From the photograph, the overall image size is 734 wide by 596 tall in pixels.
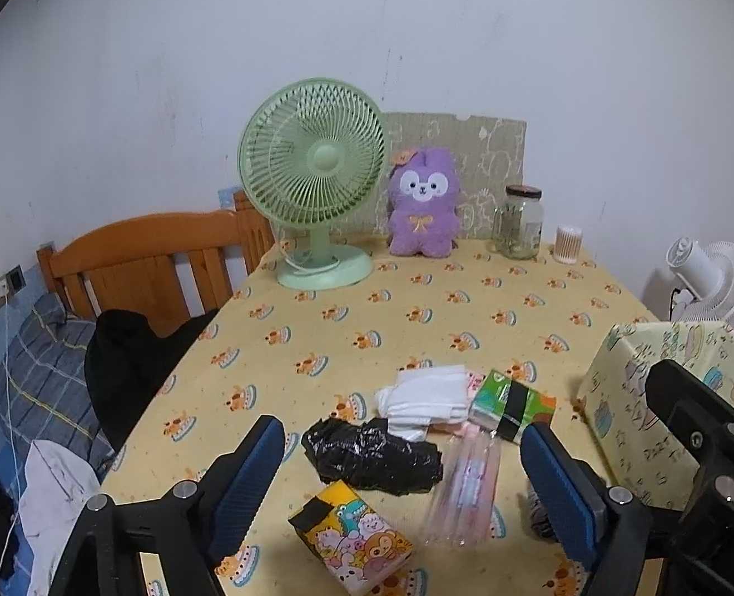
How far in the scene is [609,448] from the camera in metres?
0.211

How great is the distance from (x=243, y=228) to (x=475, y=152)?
52.8 cm

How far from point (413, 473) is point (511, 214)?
21.00 inches

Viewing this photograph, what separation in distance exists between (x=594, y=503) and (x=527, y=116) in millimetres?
754

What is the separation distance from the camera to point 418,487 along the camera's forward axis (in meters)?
0.223

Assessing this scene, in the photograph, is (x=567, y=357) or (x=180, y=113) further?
(x=180, y=113)

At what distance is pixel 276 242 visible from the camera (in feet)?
2.570

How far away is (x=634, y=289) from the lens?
740 millimetres

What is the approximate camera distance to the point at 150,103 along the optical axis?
2.046 ft

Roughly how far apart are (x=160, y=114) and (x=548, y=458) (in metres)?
0.937

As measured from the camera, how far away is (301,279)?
0.562 meters

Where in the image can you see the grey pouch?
(540, 517)

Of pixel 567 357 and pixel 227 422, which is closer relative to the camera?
pixel 227 422

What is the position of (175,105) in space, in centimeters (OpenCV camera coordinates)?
(-46.5, -46.4, 63.0)

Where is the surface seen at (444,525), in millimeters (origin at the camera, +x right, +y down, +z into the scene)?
(51, 157, 196)

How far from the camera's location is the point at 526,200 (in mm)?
576

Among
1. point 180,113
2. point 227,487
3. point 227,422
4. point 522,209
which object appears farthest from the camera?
point 180,113

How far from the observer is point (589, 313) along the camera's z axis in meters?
0.436
